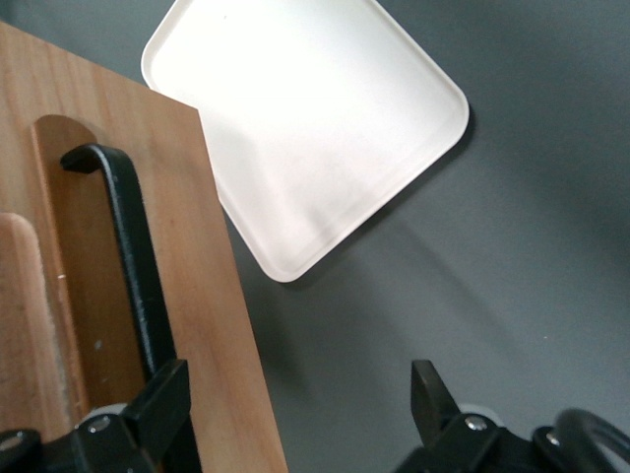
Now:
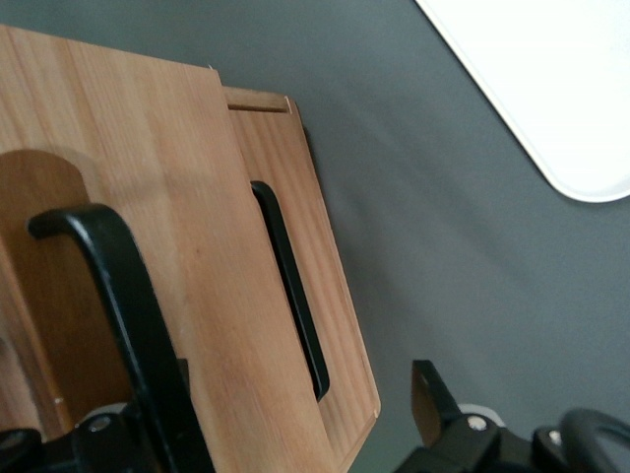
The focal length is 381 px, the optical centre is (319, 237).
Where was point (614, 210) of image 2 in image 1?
[299, 289]
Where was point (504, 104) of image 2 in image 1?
[240, 222]
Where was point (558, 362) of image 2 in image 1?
[287, 401]
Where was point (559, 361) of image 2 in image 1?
[287, 400]
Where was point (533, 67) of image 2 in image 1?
[251, 201]
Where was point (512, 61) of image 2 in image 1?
[241, 197]
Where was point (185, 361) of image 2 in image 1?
on the gripper
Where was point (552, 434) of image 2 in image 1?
on the gripper
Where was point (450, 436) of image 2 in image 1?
on the gripper
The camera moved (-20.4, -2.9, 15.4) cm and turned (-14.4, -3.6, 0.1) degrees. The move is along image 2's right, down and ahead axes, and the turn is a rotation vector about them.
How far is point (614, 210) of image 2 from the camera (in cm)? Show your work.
In image 1: (299, 289)
Lens distortion: small
Corrected for the turn = (299, 289) rotated by (14.4, 3.6, -0.1) degrees = (323, 193)
Shift in x = 323 - 614 = -291 px
Pixels from centre = 323 - 319 = 4 px
Depth = (focal length * move right - pixels from centre * move ahead) / shift = (381 * (-20.4) - 4 * 15.4) / (-291) = (-7772.4 - 61.6) / (-291) = -7834 / (-291) = 26.9 cm
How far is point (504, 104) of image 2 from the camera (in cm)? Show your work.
In image 1: (240, 222)
Lens distortion: small
Corrected for the turn = (240, 222) rotated by (14.4, 3.6, -0.1) degrees = (262, 124)
Shift in x = 262 - 504 = -242 px
Pixels from centre = 262 - 319 = -57 px
Depth = (focal length * move right - pixels from centre * move ahead) / shift = (381 * (-20.4) - (-57) * 15.4) / (-242) = (-7772.4 - (-877.8)) / (-242) = -6894.6 / (-242) = 28.5 cm
